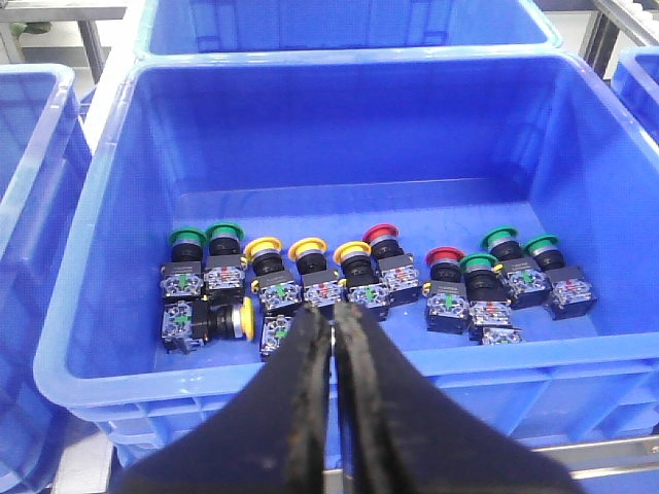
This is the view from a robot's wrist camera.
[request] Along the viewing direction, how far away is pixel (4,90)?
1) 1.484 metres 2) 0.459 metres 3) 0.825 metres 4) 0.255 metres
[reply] 2) 0.459 metres
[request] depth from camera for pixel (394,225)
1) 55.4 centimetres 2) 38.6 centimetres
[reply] 1) 55.4 centimetres
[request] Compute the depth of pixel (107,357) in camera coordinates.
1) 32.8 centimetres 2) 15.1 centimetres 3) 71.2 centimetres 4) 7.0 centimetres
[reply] 1) 32.8 centimetres
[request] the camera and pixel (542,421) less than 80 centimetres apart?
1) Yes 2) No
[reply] 1) Yes
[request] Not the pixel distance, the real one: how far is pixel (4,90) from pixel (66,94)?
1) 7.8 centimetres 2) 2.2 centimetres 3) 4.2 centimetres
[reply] 1) 7.8 centimetres
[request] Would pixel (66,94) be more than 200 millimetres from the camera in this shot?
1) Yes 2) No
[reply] 1) Yes
